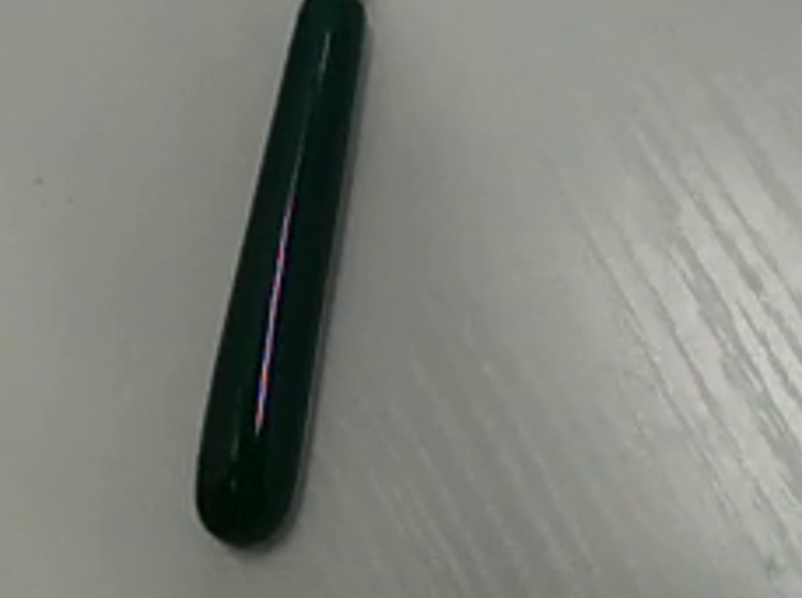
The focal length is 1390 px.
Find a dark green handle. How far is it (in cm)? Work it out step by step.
Pixel: (281, 281)
Opposite edges: (241, 258), (331, 273)
Apparent span = sqrt((331 - 241)**2 + (273 - 258)**2) = 91 px
Actual span ~ 1.3 cm
Depth = focal length * actual span / apparent span = 1390 * 1.3 / 91 = 19.9 cm
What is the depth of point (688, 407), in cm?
19.2
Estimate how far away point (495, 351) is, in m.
0.201
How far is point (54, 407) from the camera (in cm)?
22.2
